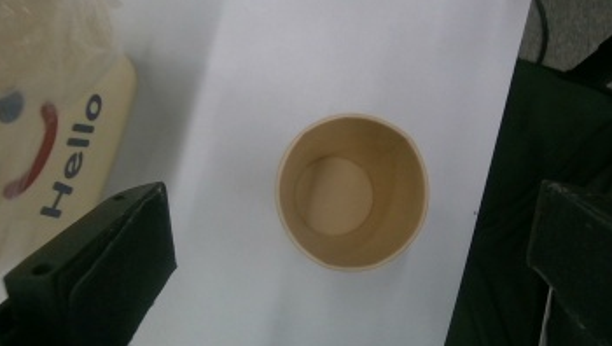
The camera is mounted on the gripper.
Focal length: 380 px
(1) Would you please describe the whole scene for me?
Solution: An empty tan cup sits on a white surface, seen from above between two dark gripper fingers. At the left is a cream-coloured item with dark lettering and a red curved mark, partly covered by clear plastic. Dark fabric-like material and a patch of grey floor are visible at the right.
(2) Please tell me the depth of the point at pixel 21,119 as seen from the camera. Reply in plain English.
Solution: The point at pixel 21,119 is at a depth of 6.0 inches.
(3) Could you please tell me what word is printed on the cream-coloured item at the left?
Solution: Hello
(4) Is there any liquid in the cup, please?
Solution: No, it is empty.
